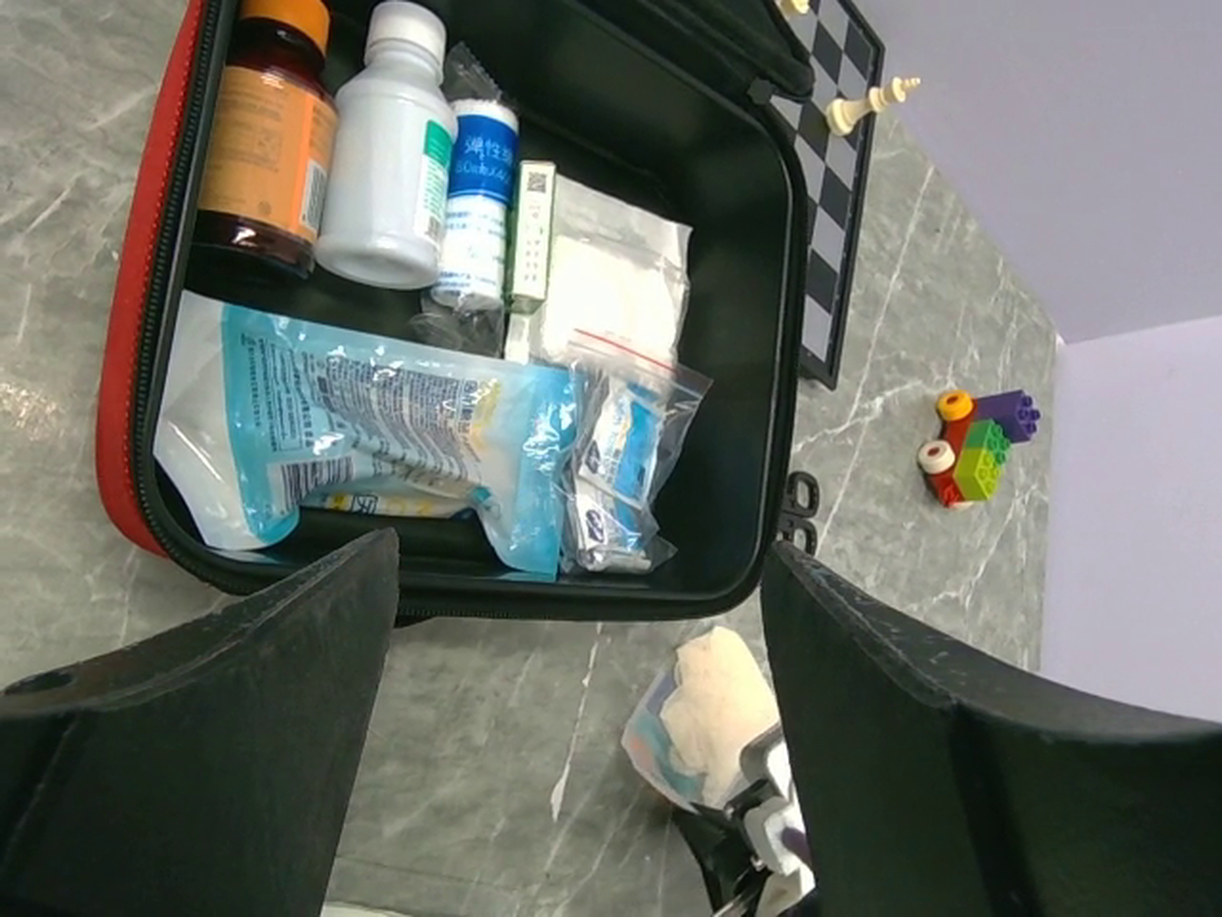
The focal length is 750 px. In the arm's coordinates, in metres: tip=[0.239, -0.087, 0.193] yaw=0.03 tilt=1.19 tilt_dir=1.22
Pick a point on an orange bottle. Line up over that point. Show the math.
Orange bottle: at (273, 123)
Where the gripper would land: (266, 562)
Error right in the picture ~ -0.031 m
Error up in the picture ~ 0.139 m
Picture right, in the arm's axes = (cos(yaw), sin(yaw)) = (cos(0.03), sin(0.03)) = (1.000, 0.030)
Picture up, in the arm's axes = (-sin(yaw), cos(yaw)) = (-0.030, 1.000)
Move = error right * picture right + error up * picture up = -0.031 * (1.000, 0.030) + 0.139 * (-0.030, 1.000) = (-0.035, 0.138) m
New position = tip + move = (0.239, -0.087) + (-0.035, 0.138) = (0.204, 0.051) m
Distance to move = sqrt((-0.035)**2 + 0.138**2) = 0.142 m
Lined up before the move (within 0.02 m)? 0.142 >= 0.02, so no
